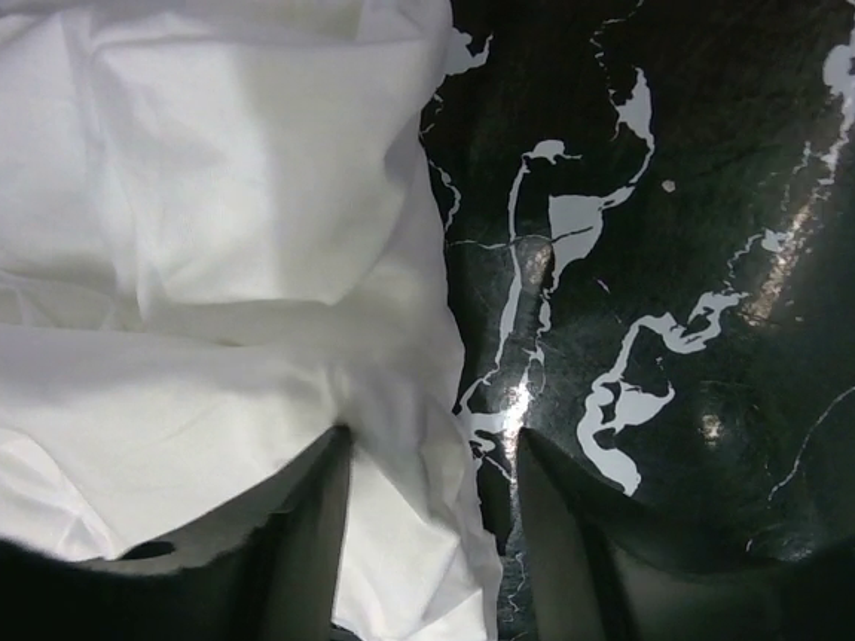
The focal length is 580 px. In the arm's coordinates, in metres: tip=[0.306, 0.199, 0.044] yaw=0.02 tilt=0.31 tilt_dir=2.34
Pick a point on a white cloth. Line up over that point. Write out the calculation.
White cloth: at (202, 274)
Spot straight below the gripper: (434, 430)
Error right in the image ≈ -0.056 m
Error up in the image ≈ 0.040 m
Image right, in the arm's axes = (cos(yaw), sin(yaw)) = (cos(0.02), sin(0.02)) = (1.000, 0.020)
Image up, in the arm's axes = (-sin(yaw), cos(yaw)) = (-0.020, 1.000)
Move = error right × image right + error up × image up = -0.056 × (1.000, 0.020) + 0.040 × (-0.020, 1.000) = (-0.057, 0.039) m
New position = tip + move = (0.306, 0.199) + (-0.057, 0.039) = (0.249, 0.238) m
Length of the move = √((-0.057)² + 0.039²) = 0.069 m
Lined up before moving (within 0.02 m)? 0.069 ≥ 0.02, so no
